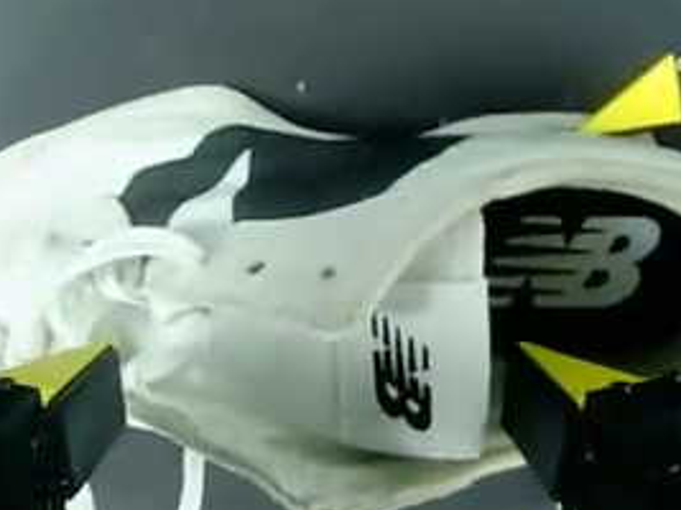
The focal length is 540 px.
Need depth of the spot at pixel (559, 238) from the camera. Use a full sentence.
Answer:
In this image, the depth of the spot at pixel (559, 238) is roughly 15.4 centimetres.
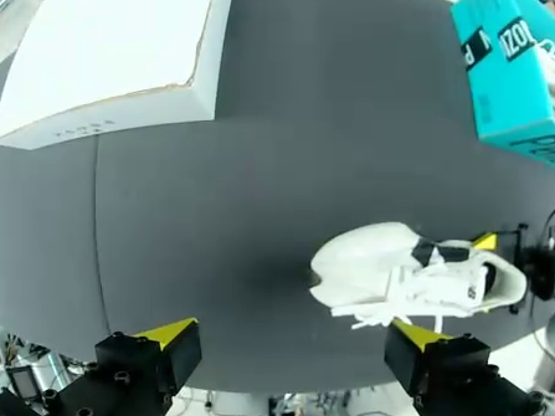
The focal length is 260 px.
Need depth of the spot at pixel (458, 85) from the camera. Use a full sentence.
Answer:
In this image, the depth of the spot at pixel (458, 85) is roughly 31.6 centimetres.
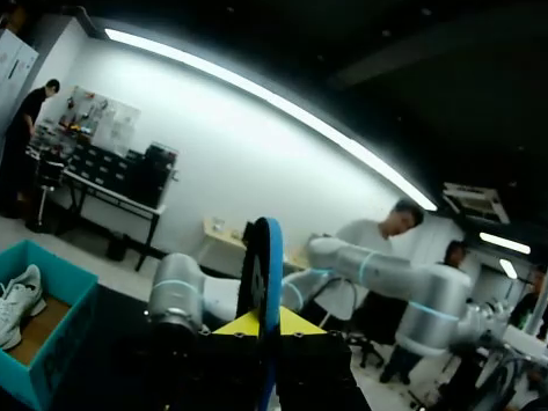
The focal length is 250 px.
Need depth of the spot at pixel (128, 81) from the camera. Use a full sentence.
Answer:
In this image, the depth of the spot at pixel (128, 81) is roughly 248.8 centimetres.
